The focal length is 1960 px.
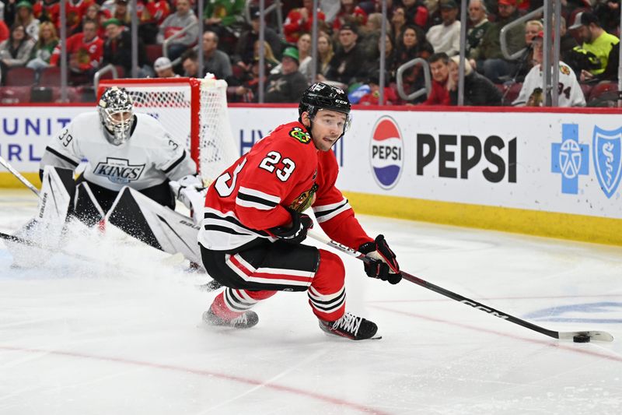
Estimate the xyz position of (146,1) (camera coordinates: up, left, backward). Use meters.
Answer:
(1.82, 1.46, -17.36)

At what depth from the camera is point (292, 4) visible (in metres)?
15.2

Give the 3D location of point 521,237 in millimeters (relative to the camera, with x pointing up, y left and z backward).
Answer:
(-174, -1240, -11555)

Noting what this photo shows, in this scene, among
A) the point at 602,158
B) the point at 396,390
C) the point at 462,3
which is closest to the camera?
the point at 396,390

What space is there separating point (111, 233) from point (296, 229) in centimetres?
332

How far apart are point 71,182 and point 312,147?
3586 mm

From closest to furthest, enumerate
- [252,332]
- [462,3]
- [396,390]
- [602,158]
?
[396,390], [252,332], [602,158], [462,3]

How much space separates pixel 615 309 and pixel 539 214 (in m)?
4.05

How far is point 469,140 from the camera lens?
12.4 meters

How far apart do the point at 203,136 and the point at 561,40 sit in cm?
216

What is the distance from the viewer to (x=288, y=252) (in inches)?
237

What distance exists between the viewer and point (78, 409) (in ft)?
15.5

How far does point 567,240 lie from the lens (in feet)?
36.8

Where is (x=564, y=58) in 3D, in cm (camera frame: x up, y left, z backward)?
(87, -148, -1139)

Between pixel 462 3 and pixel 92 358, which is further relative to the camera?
pixel 462 3

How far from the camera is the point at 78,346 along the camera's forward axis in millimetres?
6160

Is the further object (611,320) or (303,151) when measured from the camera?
(611,320)

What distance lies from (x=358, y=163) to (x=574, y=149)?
3.18m

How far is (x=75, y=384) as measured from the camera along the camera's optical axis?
206 inches

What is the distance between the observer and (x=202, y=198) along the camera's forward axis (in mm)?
9203

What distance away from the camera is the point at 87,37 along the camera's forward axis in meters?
16.9

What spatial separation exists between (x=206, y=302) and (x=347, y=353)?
1708mm

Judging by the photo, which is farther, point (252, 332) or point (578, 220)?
point (578, 220)
